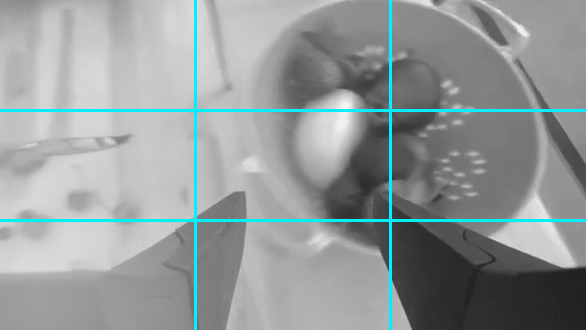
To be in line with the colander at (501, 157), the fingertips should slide 10.6 centimeters to the right.
